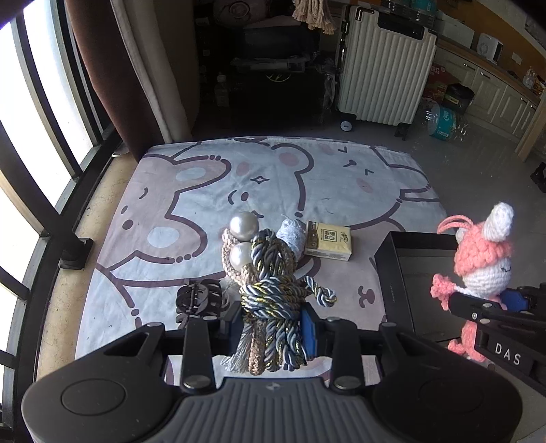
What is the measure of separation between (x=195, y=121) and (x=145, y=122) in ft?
1.406

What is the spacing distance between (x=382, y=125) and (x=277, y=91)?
54.3 cm

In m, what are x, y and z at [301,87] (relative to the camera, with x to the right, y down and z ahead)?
(0.102, -0.562, 0.758)

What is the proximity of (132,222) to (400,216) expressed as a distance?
0.532 m

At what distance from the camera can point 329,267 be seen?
397 mm

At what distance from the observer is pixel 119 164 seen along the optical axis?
646 millimetres

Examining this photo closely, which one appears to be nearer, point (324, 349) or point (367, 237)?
point (324, 349)

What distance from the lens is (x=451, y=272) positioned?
15.44 inches

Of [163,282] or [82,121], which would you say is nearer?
[163,282]

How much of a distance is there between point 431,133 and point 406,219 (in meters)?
0.902

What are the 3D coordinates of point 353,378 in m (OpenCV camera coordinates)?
(0.022, 0.036, 0.061)

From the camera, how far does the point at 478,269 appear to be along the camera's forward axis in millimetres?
136

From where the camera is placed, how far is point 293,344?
0.127 metres

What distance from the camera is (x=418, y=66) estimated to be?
0.659 meters

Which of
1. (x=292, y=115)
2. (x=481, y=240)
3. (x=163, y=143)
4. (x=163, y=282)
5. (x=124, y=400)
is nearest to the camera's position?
(x=124, y=400)

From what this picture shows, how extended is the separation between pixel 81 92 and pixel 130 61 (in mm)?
178

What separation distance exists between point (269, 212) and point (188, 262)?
0.545 ft

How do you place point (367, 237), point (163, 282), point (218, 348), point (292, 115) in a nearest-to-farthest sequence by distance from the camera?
point (218, 348), point (163, 282), point (367, 237), point (292, 115)

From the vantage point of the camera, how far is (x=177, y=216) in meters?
0.452

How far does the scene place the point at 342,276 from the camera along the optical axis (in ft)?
1.273

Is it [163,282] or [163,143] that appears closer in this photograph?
[163,282]

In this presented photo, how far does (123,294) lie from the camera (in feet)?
1.194

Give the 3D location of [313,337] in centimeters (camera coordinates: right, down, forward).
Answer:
(1.8, 3.9, 10.4)
